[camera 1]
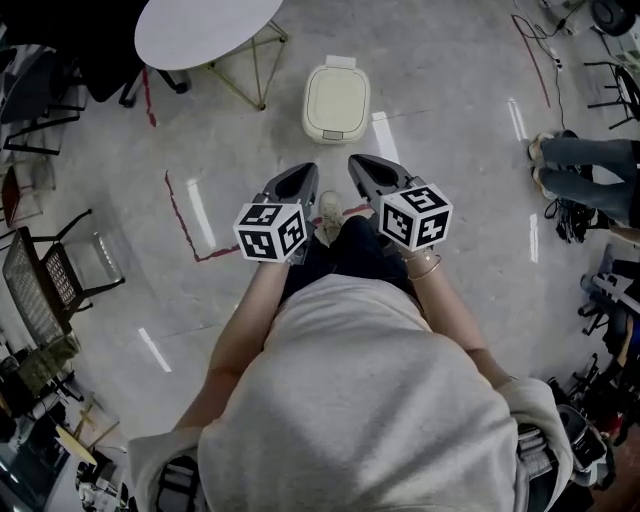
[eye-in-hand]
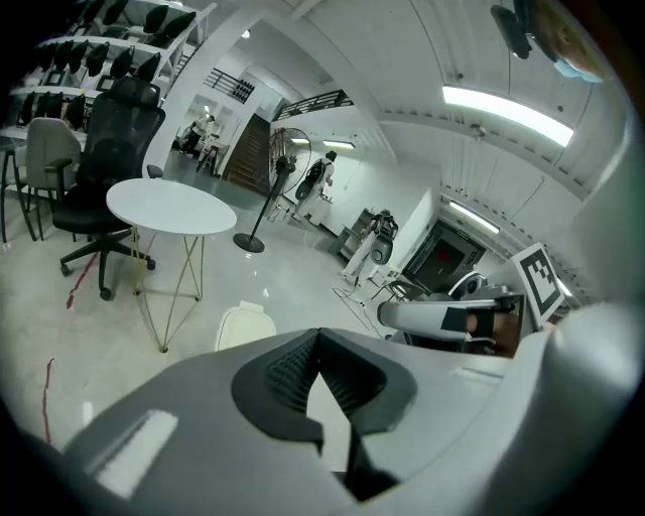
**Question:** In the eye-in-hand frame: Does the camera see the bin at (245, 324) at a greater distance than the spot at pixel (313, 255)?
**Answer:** No

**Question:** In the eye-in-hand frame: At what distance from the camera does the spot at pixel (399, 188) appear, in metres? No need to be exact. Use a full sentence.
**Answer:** The distance from the camera to the spot at pixel (399, 188) is 3.0 meters.

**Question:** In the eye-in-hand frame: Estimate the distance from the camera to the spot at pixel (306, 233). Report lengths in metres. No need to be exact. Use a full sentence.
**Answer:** The distance between the lens and the spot at pixel (306, 233) is 2.8 meters.

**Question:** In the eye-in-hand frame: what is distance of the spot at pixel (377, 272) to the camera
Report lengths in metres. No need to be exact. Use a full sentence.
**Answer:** The distance from the camera to the spot at pixel (377, 272) comes out to 3.3 meters.

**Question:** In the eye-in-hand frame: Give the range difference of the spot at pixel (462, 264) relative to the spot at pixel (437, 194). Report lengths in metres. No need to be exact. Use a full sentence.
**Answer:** The spot at pixel (462, 264) sits deeper in the scene than the spot at pixel (437, 194), by 2.0 meters.

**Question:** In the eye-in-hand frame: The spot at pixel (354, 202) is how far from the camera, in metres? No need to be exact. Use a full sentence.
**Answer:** The spot at pixel (354, 202) lies at roughly 3.6 meters from the camera.

